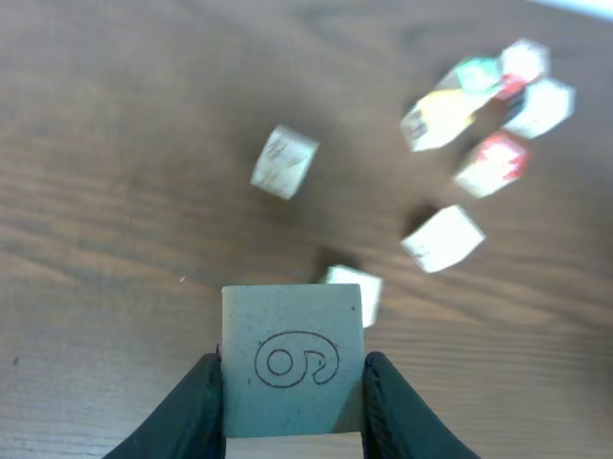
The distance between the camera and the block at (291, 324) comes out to 0.086 m.
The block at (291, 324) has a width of 0.029 m.
